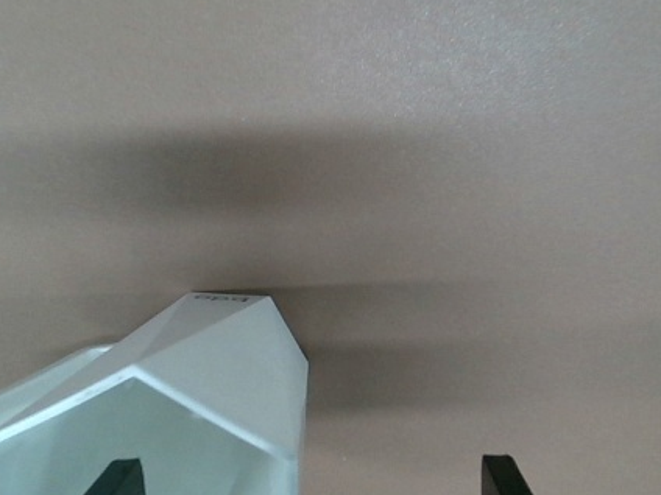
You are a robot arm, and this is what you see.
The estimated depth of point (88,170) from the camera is 0.230 m.
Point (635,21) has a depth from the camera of 0.205 m.
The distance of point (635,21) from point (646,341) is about 0.121 m.
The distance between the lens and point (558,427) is 0.243 m.
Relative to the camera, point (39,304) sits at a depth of 0.244 m.
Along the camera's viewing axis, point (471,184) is 0.222 m out.
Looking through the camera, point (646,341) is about 0.232 m away.
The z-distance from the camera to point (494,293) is 0.232 m.
